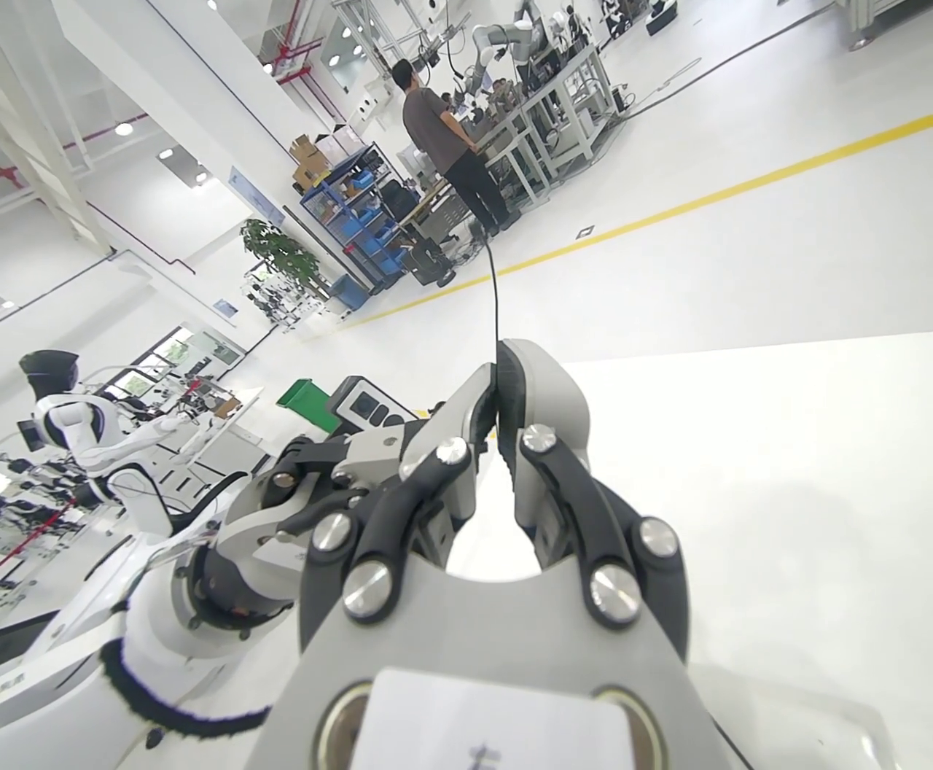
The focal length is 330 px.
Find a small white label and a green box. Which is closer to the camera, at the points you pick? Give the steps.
Small white label: pixel (423, 720), depth ≈ 4.4 cm
Green box: pixel (306, 399), depth ≈ 230.4 cm
Comparison: 4.4 < 230.4
Closer: small white label
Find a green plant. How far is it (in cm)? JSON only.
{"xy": [264, 239], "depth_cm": 477.4}
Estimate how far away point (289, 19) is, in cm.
491.1
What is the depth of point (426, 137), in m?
3.006
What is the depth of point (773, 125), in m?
1.971
